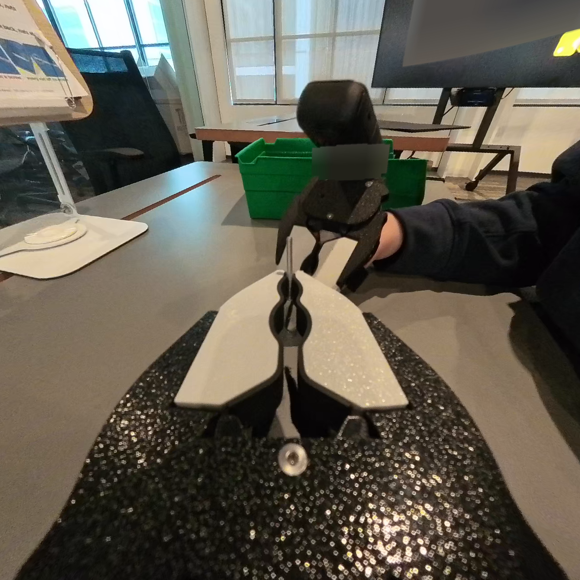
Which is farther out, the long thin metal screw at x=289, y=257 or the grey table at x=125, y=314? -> the grey table
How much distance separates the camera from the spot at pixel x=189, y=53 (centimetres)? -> 321.1 cm
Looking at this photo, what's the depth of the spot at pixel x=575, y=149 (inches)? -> 9.0 in
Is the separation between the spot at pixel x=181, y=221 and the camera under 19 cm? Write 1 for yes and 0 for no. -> 0
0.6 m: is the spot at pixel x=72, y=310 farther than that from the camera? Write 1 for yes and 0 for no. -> 0
